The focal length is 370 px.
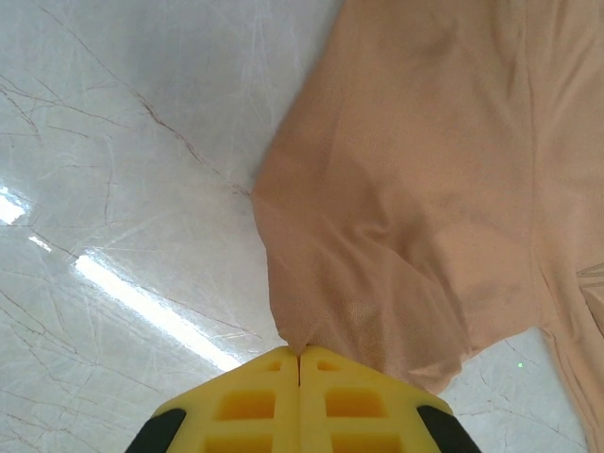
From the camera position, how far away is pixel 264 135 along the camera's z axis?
0.123m

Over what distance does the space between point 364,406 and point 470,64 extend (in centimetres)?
12.1

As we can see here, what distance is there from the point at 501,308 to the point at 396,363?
2.40 inches

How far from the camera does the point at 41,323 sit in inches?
4.98

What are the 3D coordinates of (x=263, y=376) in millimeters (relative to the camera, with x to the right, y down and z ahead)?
(-7, 30, 75)

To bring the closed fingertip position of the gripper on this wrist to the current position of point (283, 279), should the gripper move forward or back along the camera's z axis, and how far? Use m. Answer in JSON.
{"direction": "forward", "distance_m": 0.048}

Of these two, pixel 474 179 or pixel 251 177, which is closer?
pixel 251 177

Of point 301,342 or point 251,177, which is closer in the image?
point 301,342

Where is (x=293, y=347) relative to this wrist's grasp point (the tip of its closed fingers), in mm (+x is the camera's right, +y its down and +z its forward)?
(-1, -7, -5)

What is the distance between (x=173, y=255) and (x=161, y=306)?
0.021 m

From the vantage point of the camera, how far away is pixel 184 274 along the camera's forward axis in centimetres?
13.3

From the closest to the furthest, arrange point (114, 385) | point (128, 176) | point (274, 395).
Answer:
point (274, 395)
point (128, 176)
point (114, 385)

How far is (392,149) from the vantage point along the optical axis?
135mm

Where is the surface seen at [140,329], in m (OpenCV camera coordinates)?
(-0.058, 0.038, 0.137)

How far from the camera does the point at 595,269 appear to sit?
19.1 cm

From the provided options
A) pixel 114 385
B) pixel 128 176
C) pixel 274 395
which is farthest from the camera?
pixel 114 385

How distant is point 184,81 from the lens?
11.1cm

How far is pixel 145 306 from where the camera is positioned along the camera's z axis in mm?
134

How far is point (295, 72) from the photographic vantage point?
0.118 m

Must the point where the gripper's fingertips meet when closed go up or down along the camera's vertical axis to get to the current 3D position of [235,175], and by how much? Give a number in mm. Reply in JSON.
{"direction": "up", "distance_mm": 53}

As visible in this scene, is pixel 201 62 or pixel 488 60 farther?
pixel 488 60

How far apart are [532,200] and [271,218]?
11.7 centimetres

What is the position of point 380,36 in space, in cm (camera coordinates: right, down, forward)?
(2.8, -6.3, 12.0)

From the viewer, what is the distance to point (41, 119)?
0.105 metres

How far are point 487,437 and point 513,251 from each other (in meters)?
0.132

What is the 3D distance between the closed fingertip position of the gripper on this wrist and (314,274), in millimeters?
53
